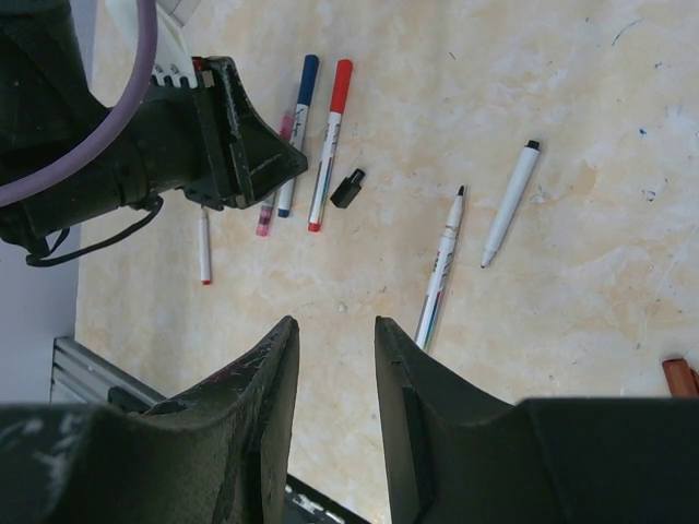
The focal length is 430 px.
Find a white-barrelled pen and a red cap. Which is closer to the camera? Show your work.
White-barrelled pen: pixel (530, 153), depth ≈ 26.1 cm
Red cap: pixel (343, 75), depth ≈ 34.3 cm
Comparison: 26.1 < 34.3
Closer to the camera: white-barrelled pen
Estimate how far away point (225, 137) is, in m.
0.28
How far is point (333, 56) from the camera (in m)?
0.36
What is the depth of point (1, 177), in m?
0.20
